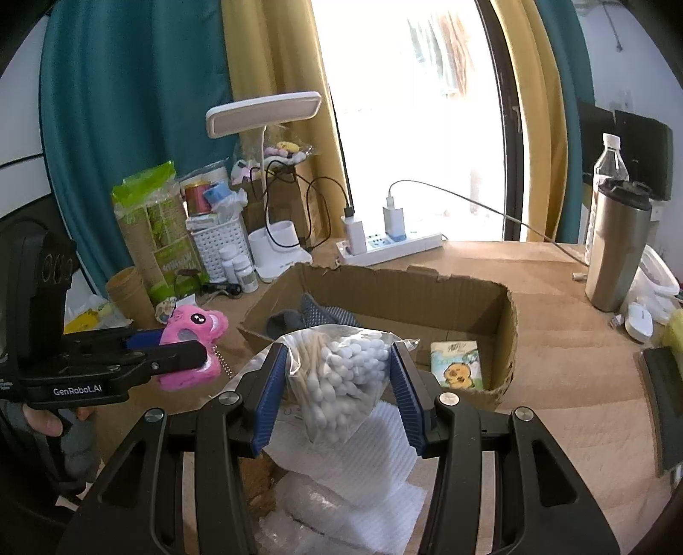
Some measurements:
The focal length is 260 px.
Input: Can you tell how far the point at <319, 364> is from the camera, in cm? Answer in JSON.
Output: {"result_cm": 11.8}
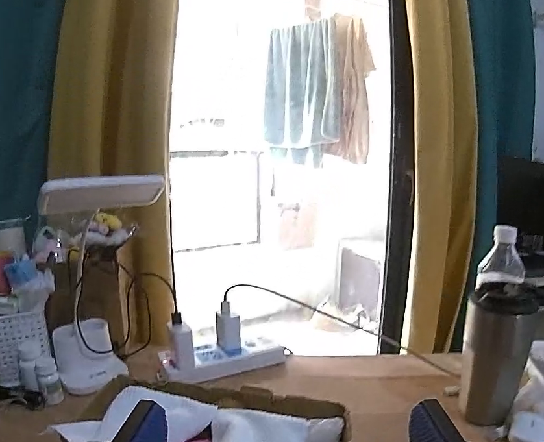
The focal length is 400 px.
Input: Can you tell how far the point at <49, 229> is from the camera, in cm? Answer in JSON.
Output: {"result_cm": 61.4}
